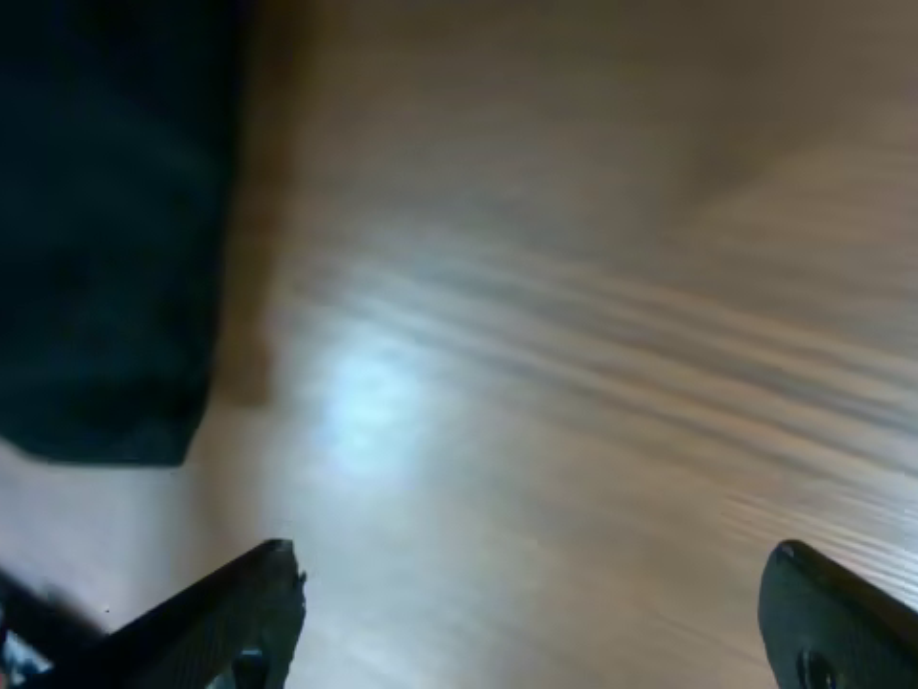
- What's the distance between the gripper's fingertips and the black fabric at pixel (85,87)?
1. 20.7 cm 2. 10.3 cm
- 1
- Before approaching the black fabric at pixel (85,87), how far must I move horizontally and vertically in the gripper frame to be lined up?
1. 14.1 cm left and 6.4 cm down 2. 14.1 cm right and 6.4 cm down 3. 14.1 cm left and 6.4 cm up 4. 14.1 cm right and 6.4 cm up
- 3
